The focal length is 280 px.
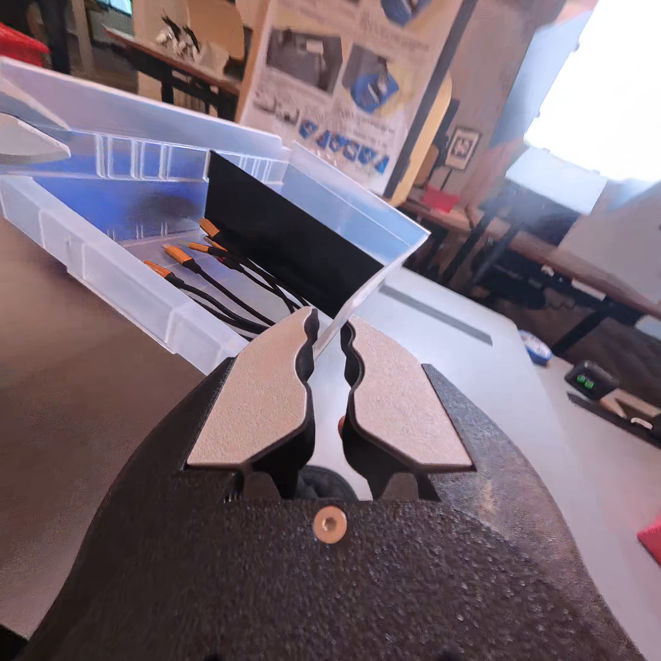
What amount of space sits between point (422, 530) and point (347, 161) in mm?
571

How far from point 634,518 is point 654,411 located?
0.458m

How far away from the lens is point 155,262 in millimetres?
234

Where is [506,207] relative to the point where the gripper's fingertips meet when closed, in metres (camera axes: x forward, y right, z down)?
(1.000, 0.725, -0.498)

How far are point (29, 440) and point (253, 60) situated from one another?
1.975 feet

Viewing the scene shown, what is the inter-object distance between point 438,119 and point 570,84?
20.7 cm

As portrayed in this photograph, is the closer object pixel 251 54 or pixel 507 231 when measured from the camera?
pixel 251 54

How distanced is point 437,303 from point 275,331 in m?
0.611

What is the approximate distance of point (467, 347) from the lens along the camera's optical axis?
545 mm

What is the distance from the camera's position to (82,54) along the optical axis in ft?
13.167

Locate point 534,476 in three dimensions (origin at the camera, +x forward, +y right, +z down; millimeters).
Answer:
(61, 45, 32)

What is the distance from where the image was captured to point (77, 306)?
31.3 cm

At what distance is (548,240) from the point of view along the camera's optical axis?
2128 mm

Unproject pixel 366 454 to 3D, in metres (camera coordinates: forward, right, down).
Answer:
(0.071, 0.009, 0.032)

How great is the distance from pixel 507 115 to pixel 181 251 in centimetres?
61.7

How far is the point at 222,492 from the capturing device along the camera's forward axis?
0.058m

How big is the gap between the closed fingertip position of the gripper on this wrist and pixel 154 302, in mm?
91

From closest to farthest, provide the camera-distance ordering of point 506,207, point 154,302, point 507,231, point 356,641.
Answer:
point 356,641 → point 154,302 → point 507,231 → point 506,207

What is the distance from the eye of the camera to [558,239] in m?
2.105

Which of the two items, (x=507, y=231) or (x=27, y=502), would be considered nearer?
(x=27, y=502)

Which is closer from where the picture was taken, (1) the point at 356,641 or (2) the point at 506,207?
(1) the point at 356,641

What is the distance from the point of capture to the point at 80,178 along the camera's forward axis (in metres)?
0.185

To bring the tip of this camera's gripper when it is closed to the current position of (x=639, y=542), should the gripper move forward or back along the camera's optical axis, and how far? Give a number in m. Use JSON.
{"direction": "forward", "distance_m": 0.223}

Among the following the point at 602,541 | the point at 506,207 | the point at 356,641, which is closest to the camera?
the point at 356,641

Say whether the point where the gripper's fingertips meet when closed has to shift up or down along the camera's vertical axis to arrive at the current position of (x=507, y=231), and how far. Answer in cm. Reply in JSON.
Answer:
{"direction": "up", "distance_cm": 23.6}

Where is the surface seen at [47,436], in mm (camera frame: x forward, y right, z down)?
(218, -222, 83)

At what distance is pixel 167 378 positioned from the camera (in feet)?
0.940
